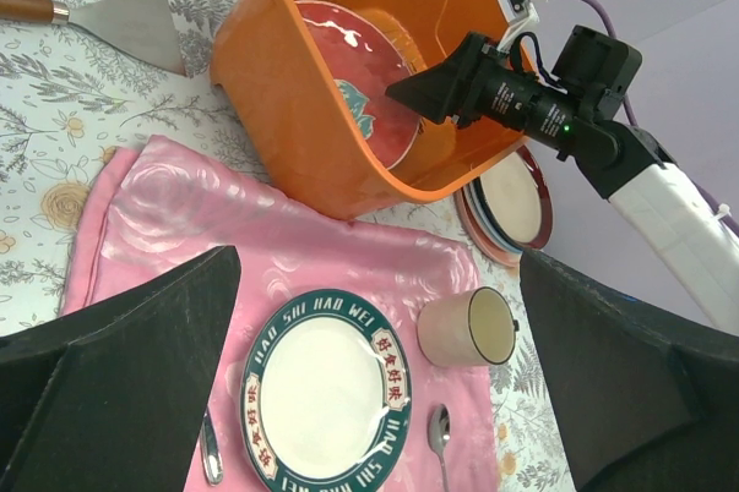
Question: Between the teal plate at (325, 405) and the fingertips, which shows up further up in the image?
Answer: the fingertips

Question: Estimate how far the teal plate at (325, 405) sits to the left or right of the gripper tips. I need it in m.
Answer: left: 0.054

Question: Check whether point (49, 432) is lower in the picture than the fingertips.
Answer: yes

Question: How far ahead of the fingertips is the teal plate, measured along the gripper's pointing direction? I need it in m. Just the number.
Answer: 0.063

